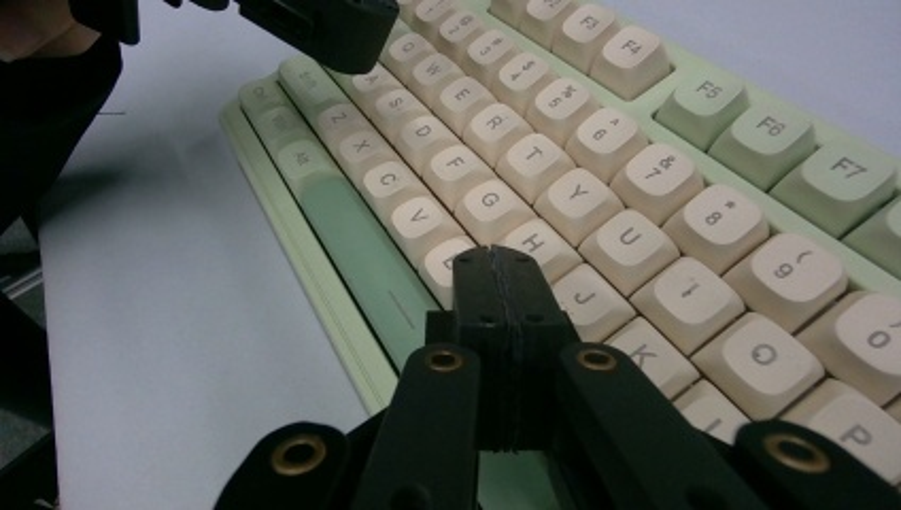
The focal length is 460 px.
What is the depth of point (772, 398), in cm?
9.0
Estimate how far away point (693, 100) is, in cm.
12.6
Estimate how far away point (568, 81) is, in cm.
14.3
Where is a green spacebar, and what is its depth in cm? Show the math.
Position in the image: (389, 292)
Endpoints: (344, 282), (397, 251)
Size in pixels = √((397 − 344)² + (282 − 251)²) = 61 px
Real size ≈ 1.7 cm
Distance from the camera = focal length × real size / size in pixels = 460 × 1.7 / 61 = 12.8 cm
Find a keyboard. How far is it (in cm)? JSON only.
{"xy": [536, 132], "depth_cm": 14.5}
